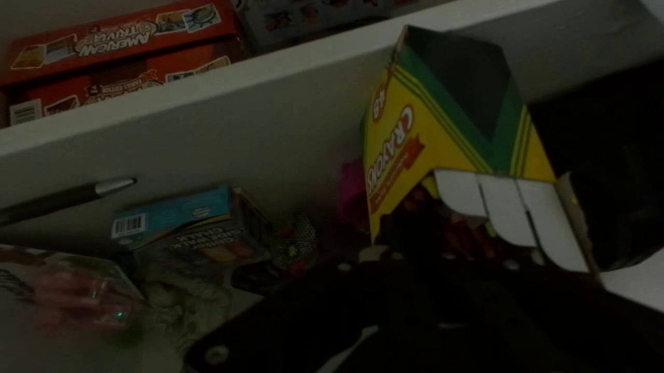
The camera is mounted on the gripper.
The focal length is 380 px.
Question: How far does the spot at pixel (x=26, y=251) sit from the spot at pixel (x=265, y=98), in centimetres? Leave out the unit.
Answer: 21

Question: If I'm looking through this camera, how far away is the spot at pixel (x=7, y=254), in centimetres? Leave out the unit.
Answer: 27

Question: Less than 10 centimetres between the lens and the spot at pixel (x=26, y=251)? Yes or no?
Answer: no

